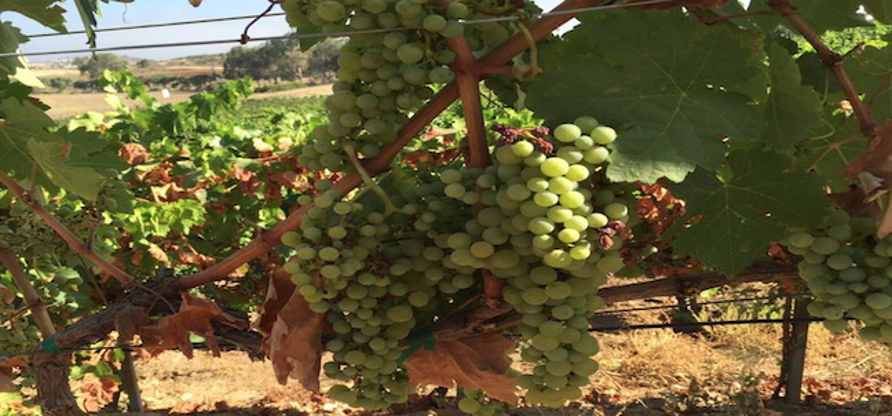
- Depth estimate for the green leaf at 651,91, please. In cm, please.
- About 80.3 cm from the camera.
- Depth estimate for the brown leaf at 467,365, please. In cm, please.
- About 92.8 cm from the camera.
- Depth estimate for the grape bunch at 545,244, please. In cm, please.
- About 75.9 cm from the camera.
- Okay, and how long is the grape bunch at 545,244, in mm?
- It's 177 mm long.
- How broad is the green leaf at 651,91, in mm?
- Close to 147 mm.
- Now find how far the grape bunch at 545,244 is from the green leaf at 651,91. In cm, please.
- roughly 13.2 cm
